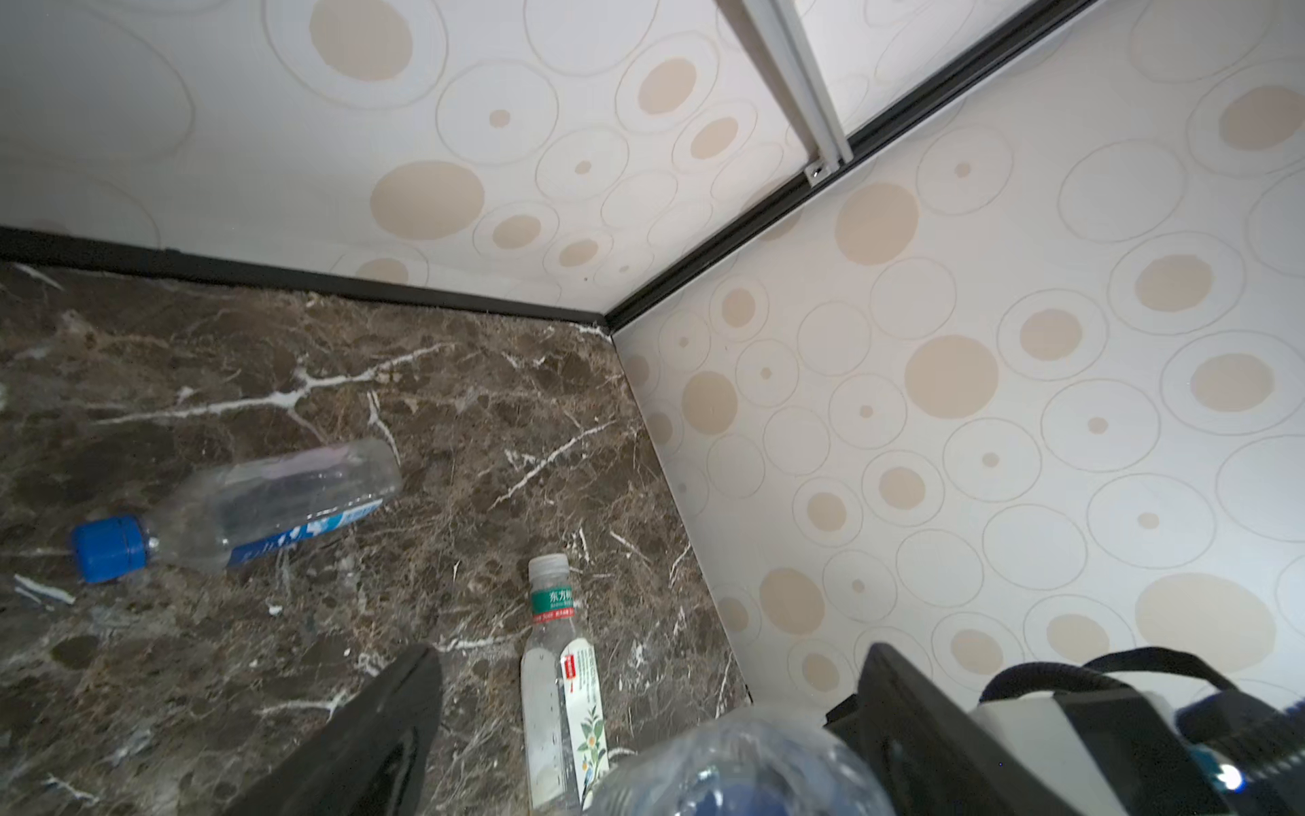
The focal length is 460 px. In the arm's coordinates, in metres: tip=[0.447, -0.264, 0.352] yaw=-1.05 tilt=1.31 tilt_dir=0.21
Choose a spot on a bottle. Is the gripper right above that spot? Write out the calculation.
Bottle: at (247, 508)
Spot straight below the gripper: (193, 772)
Offset right in the image ≈ -0.047 m, ignoring height (the point only appears right of the landing spot because of the viewpoint)
Offset up in the image ≈ 0.118 m
Image right, in the arm's axes = (cos(yaw), sin(yaw)) = (cos(-1.05), sin(-1.05)) = (0.498, -0.867)
Image up, in the arm's axes = (-sin(yaw), cos(yaw)) = (0.867, 0.498)
Move = offset right · image right + offset up · image up = -0.047 · (0.498, -0.867) + 0.118 · (0.867, 0.498) = (0.079, 0.100) m
Goal = tip + move = (0.447, -0.264) + (0.079, 0.100) = (0.526, -0.164) m
Distance to move = √(0.079² + 0.100²) = 0.127 m
Lined up (within 0.02 m)? 0.127 ≥ 0.02, so no
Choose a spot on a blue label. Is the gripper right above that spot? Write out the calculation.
Blue label: at (323, 525)
Spot straight below the gripper: (193, 772)
Offset right in the image ≈ -0.002 m
Offset up in the image ≈ 0.127 m
Image right, in the arm's axes = (cos(yaw), sin(yaw)) = (cos(-1.05), sin(-1.05)) = (0.498, -0.867)
Image up, in the arm's axes = (-sin(yaw), cos(yaw)) = (0.867, 0.498)
Move = offset right · image right + offset up · image up = -0.002 · (0.498, -0.867) + 0.127 · (0.867, 0.498) = (0.109, 0.065) m
Goal = tip + move = (0.447, -0.264) + (0.109, 0.065) = (0.556, -0.199) m
Distance to move = √(0.109² + 0.065²) = 0.127 m
Lined up (within 0.02 m)? 0.127 ≥ 0.02, so no
